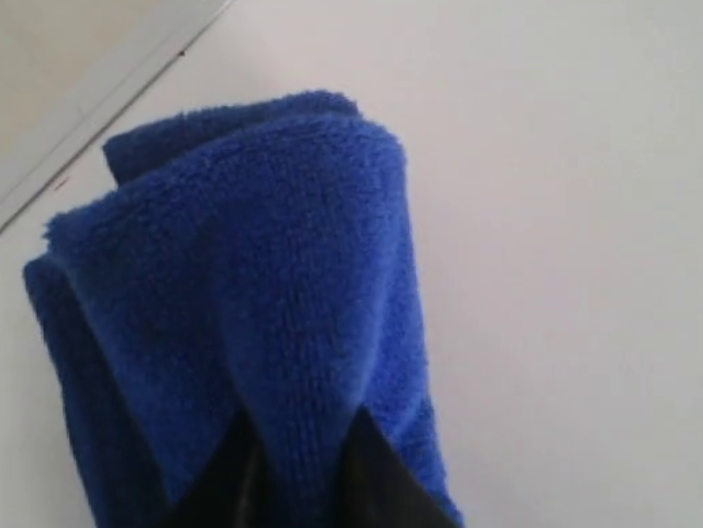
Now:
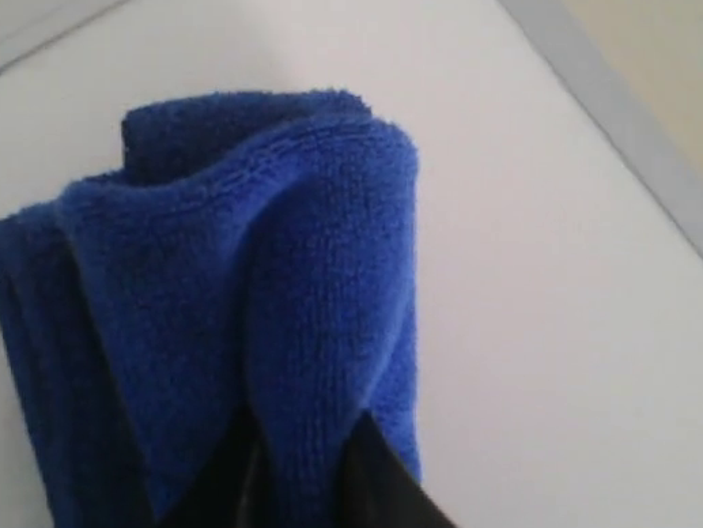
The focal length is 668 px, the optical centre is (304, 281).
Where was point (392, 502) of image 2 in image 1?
on the gripper
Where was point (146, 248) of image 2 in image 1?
moved
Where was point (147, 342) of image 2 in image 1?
moved
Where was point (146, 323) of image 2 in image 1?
moved
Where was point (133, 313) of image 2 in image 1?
moved
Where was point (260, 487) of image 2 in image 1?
on the gripper
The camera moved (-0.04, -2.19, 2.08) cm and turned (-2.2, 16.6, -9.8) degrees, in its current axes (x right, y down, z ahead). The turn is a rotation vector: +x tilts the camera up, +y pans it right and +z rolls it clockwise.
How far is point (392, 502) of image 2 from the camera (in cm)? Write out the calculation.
Same point in image 1: it moves with the camera, so can't triangulate
Estimated depth ≈ 8.9 cm
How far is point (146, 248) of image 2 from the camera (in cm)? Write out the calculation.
Same point in image 1: it moved, so can't triangulate
Estimated depth ≈ 10.5 cm
